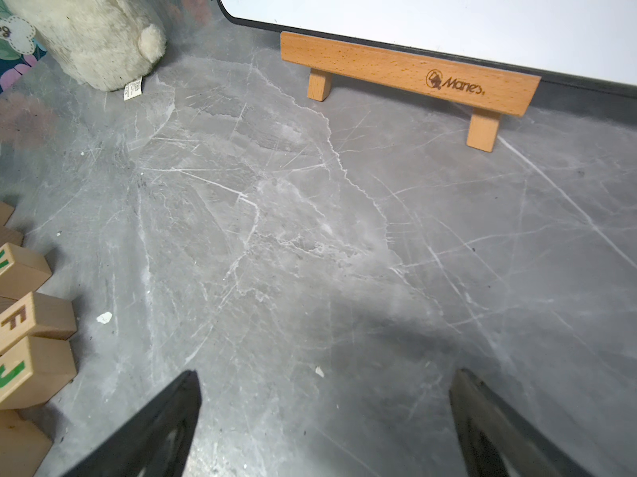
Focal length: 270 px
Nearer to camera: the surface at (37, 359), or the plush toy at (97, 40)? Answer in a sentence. Checking the surface at (37, 359) against the plush toy at (97, 40), the one with less depth is the surface at (37, 359).
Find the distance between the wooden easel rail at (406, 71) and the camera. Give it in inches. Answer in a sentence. The wooden easel rail at (406, 71) is at a depth of 7.1 in.
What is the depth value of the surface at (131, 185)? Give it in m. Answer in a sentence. Seen from the camera, the surface at (131, 185) lies at a depth of 0.271 m.
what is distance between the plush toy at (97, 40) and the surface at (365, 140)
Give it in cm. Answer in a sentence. The actual distance between the plush toy at (97, 40) and the surface at (365, 140) is close to 32.6 cm.
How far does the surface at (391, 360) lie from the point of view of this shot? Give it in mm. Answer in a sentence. Along the camera's viewing axis, the surface at (391, 360) is 159 mm out.
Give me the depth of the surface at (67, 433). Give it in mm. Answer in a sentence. The depth of the surface at (67, 433) is 180 mm.
